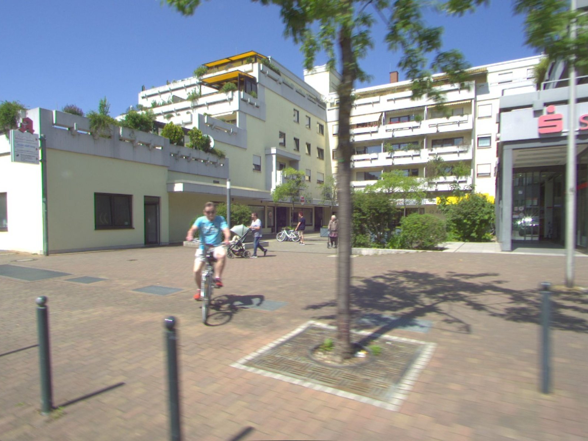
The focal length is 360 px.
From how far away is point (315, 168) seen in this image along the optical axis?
39768mm

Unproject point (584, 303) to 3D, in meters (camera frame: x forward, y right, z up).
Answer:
(5.76, 4.60, -1.27)

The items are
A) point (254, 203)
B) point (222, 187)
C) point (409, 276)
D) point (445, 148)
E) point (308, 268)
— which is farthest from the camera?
point (445, 148)

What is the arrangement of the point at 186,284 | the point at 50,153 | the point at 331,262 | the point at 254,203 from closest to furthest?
the point at 186,284 → the point at 331,262 → the point at 50,153 → the point at 254,203

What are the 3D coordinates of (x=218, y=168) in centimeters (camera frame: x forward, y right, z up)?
(2342, -492, 324)

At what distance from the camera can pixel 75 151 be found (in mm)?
14443

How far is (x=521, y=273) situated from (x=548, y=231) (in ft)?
45.9

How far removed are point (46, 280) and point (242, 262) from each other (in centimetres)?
508

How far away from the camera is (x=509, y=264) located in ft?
31.7

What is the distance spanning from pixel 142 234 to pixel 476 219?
15880 mm

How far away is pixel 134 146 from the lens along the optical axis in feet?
55.1

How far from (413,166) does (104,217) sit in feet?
100

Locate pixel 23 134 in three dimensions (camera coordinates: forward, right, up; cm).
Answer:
(1254, -945, 289)

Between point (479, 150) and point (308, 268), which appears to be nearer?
point (308, 268)

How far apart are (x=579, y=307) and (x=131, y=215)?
16.7m

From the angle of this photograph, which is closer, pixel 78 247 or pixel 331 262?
pixel 331 262

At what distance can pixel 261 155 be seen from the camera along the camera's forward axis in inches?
1199

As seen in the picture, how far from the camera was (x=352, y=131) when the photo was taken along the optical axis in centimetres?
360

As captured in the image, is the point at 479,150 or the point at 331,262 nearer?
the point at 331,262

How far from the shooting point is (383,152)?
1496 inches

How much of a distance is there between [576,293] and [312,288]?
462cm

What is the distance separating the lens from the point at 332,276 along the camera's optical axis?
338 inches

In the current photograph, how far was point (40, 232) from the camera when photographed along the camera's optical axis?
44.6ft
